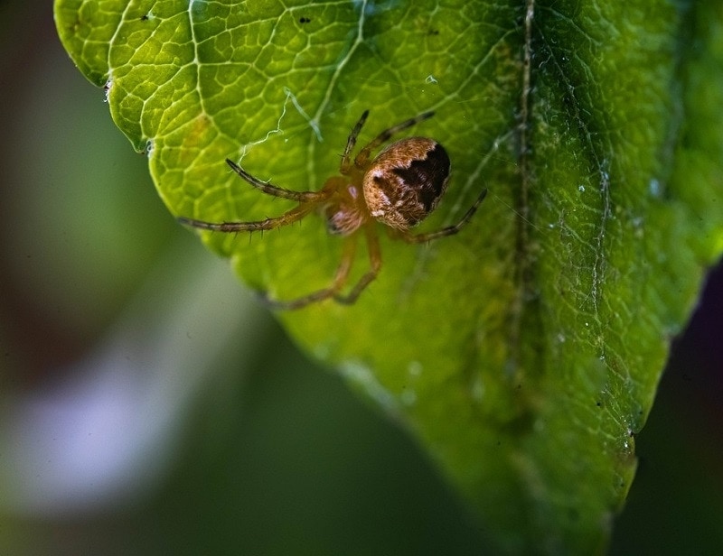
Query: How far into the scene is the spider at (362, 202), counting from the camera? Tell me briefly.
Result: 4.9 centimeters from the camera.
